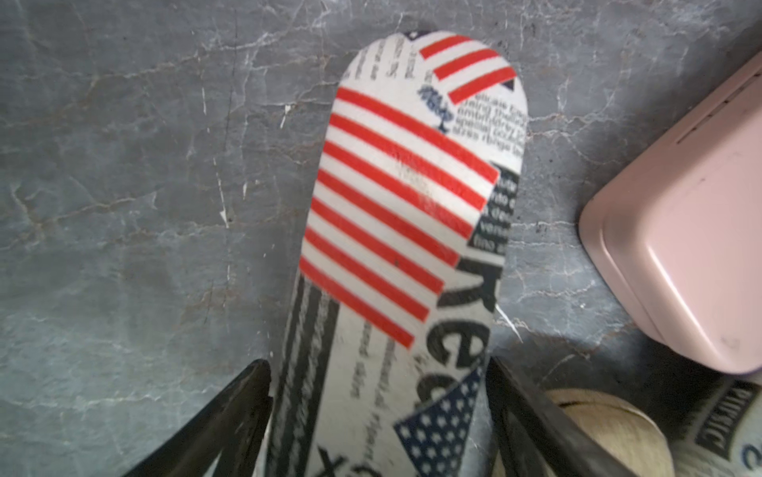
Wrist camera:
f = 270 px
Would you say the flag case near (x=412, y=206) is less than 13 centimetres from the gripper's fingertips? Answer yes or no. yes
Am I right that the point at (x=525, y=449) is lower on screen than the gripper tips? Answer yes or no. yes
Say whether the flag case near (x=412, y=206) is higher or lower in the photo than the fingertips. higher
